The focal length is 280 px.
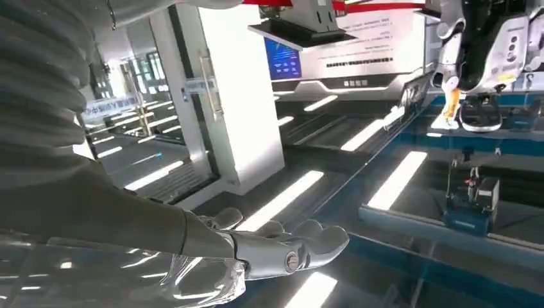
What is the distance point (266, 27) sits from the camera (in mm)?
1192

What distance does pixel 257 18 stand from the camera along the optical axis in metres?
3.503

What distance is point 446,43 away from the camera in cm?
150.2

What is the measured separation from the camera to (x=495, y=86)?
1.593 meters

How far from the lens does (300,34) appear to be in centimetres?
113.8

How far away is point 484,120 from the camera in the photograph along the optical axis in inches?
68.27

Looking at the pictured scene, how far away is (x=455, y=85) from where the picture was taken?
1575 millimetres
